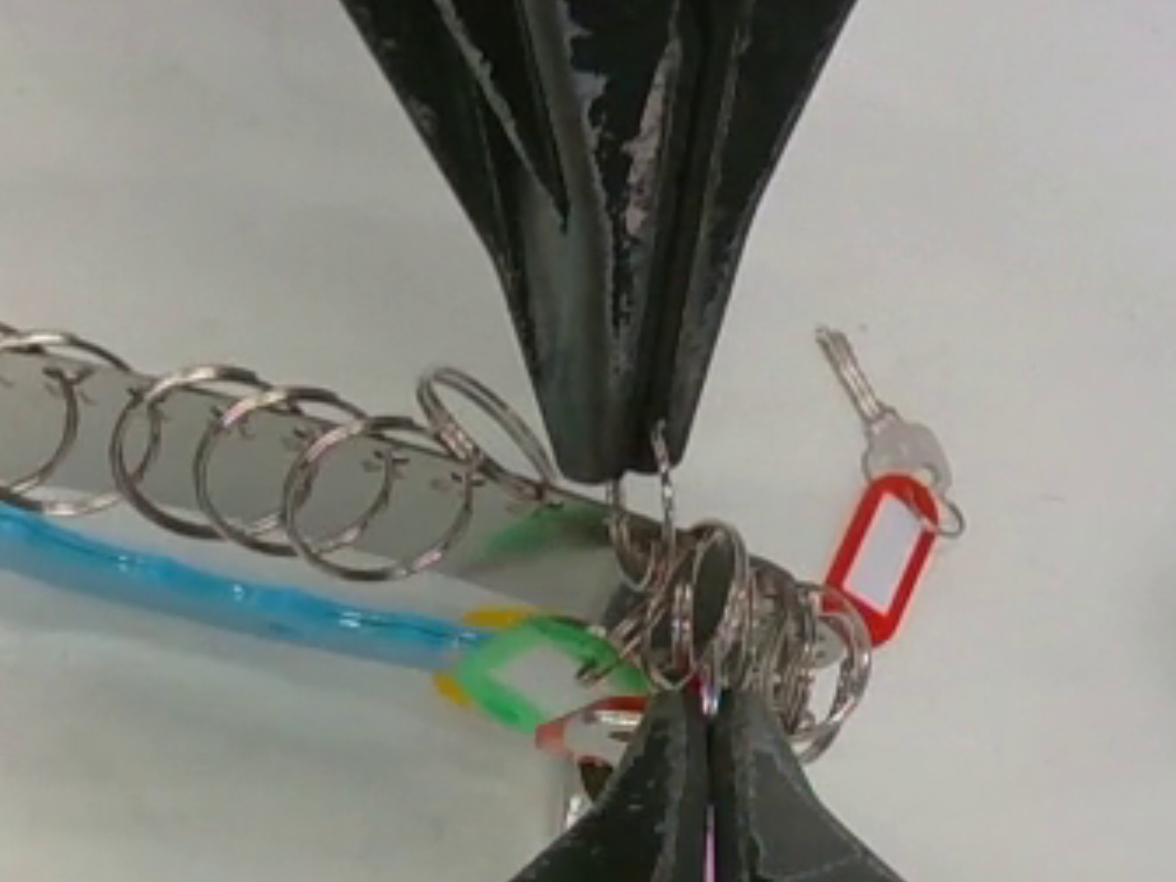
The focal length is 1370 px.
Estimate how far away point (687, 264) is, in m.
0.141
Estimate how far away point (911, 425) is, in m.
0.357
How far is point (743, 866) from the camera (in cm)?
9.4
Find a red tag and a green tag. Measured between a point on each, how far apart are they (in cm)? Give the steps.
Red tag: at (890, 537), depth ≈ 34.4 cm
Green tag: at (558, 652), depth ≈ 17.2 cm
Offset in the image plane ≈ 6.4 cm
Depth offset = 34.4 - 17.2 = 17.2 cm
Total distance = sqrt(offset in the image plane^2 + depth offset^2) = sqrt(6.4^2 + 17.2^2) = 18.4 cm
